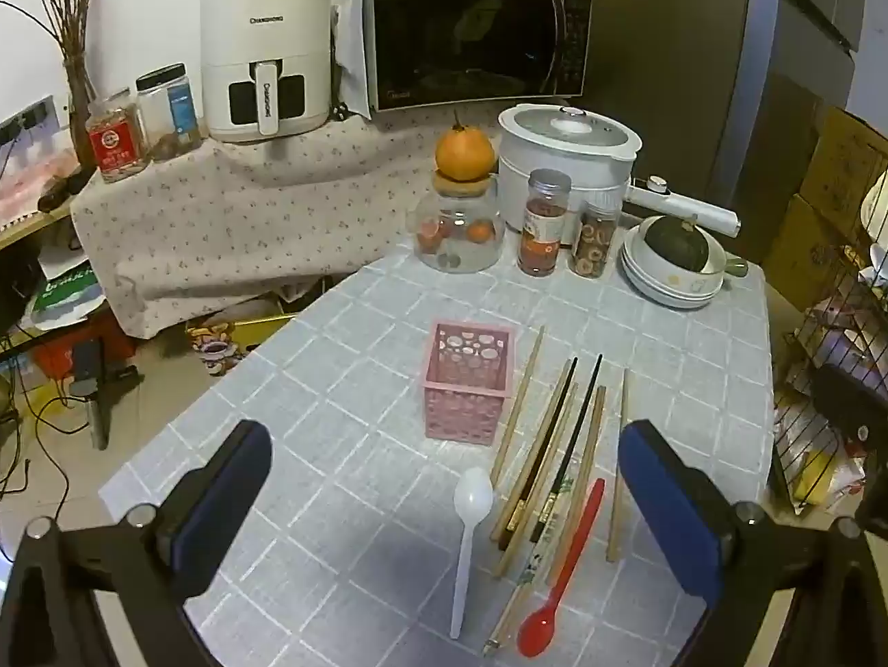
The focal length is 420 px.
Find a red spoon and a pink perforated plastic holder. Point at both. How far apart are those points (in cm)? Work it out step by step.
Red spoon: pixel (536, 634), depth ≈ 25.5 cm
Pink perforated plastic holder: pixel (467, 371), depth ≈ 41.9 cm
Offset across the image ≈ 20.3 cm
Depth offset = 41.9 - 25.5 = 16.4 cm
Distance = sqrt(offset across the image^2 + depth offset^2) = sqrt(20.3^2 + 16.4^2) = 26.1 cm
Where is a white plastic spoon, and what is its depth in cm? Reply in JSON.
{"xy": [475, 495], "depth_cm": 34.6}
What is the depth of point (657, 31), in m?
0.689
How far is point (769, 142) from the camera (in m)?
0.652
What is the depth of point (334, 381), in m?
0.456
